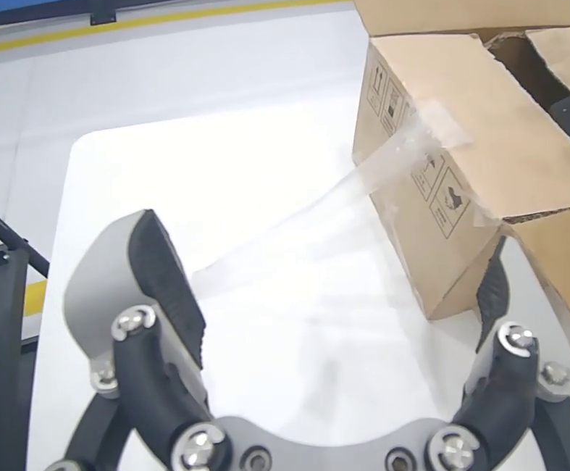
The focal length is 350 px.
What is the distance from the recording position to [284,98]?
1501 millimetres

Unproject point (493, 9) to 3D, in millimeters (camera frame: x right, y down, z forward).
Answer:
(226, -248, 337)

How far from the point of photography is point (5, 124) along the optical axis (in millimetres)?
1500

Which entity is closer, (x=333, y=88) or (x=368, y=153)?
(x=368, y=153)

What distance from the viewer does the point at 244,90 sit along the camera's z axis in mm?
1544

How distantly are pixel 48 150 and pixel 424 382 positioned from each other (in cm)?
158.7

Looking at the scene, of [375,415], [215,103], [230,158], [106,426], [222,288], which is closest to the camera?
[106,426]

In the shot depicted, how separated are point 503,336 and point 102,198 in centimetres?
45.7

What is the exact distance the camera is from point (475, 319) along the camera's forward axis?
1.071ft

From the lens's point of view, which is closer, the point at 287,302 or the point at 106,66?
the point at 287,302

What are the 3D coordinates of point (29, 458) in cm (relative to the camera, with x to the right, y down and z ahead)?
(-20.1, 17.4, 28.3)

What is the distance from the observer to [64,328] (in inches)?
13.60

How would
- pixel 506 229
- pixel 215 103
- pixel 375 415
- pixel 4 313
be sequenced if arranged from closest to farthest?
pixel 506 229
pixel 375 415
pixel 4 313
pixel 215 103

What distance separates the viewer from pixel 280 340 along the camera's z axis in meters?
0.331

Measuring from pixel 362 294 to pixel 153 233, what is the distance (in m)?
0.280

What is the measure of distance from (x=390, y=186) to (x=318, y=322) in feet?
0.509

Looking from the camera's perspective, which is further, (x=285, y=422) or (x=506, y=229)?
(x=285, y=422)

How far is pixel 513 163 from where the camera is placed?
22.7 cm

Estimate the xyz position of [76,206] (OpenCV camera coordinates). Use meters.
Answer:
(-0.248, -0.034, 0.430)

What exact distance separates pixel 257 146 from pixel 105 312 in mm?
418

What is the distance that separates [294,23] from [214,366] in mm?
1996

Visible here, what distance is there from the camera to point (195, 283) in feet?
1.215

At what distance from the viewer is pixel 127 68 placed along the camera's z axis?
5.534 feet
